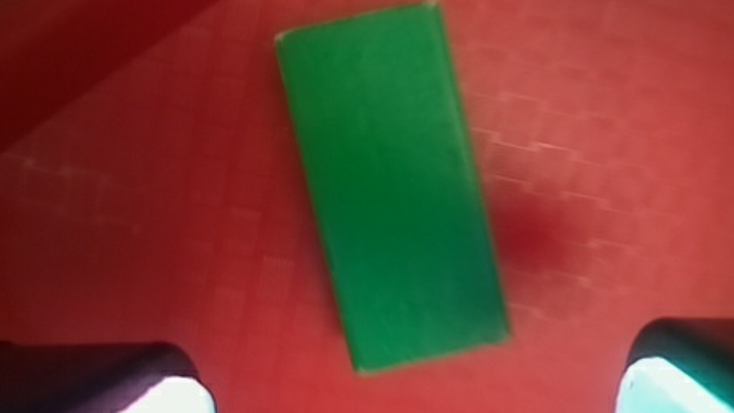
**Question:** Tell me how long the green block near 393,180 is, end to end. Give it in cm.
**Answer:** Roughly 6.1 cm.

**Question:** What's the actual width across the green block near 393,180? Give it in cm.
**Answer:** Roughly 2.8 cm.

**Question:** Give me the depth of the green block near 393,180. Give it in cm.
**Answer:** Roughly 9.0 cm.

